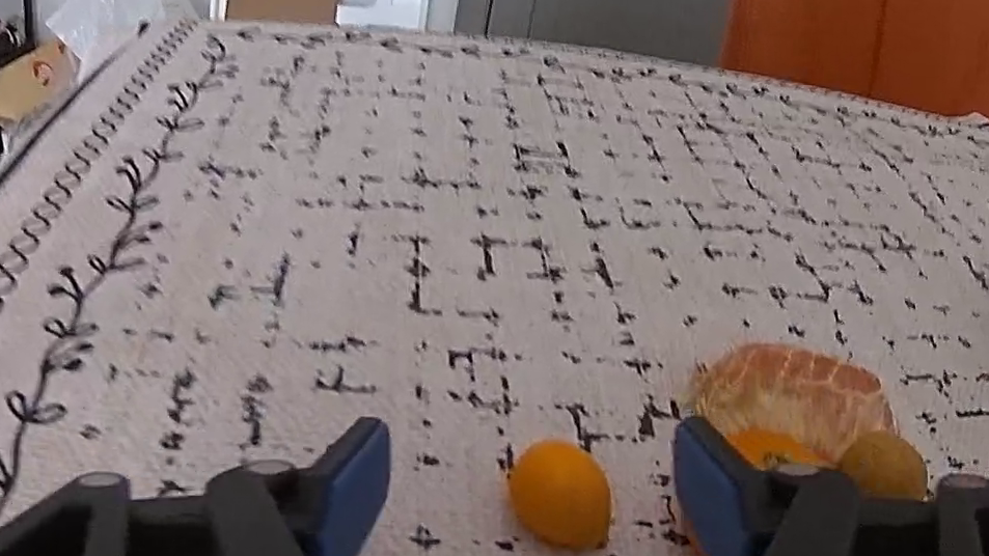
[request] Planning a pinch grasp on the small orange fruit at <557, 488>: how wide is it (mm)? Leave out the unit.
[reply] 24
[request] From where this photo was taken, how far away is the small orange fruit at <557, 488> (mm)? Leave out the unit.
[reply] 173
